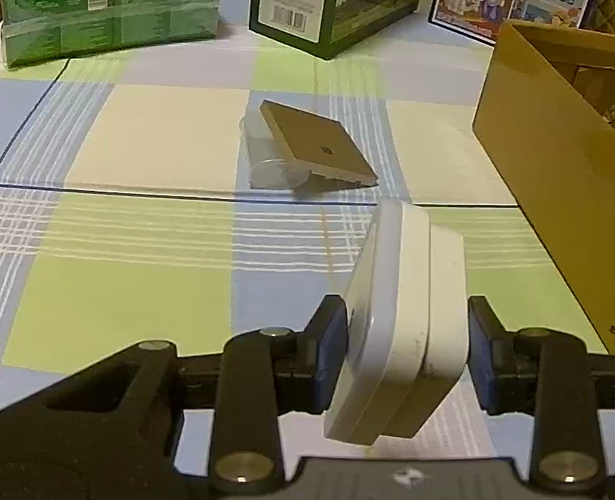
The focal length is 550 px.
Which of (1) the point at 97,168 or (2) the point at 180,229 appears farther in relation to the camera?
(1) the point at 97,168

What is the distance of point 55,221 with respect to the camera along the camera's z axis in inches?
15.65

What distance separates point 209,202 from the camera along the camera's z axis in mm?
434

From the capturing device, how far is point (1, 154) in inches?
17.45

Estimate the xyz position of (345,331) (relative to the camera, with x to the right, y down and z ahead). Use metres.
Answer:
(0.009, 0.021, 0.143)

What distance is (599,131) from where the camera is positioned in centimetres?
33.8

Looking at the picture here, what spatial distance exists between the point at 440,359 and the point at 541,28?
458mm

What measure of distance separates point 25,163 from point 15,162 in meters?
0.011

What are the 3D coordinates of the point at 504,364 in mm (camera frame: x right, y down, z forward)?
(38, 23, 103)

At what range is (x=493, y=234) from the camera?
0.439 meters

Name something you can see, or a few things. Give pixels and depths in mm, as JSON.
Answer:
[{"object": "checked tablecloth", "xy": [51, 221], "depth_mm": 397}, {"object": "white plug adapter", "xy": [404, 333], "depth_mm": 129}]

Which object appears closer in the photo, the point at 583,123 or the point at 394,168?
the point at 583,123

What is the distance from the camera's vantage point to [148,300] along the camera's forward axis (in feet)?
1.176

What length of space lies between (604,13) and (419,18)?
0.307 meters

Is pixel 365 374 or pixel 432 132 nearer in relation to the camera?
pixel 365 374

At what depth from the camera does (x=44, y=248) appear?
0.377m

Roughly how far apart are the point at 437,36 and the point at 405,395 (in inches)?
27.62

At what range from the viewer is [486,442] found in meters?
0.300
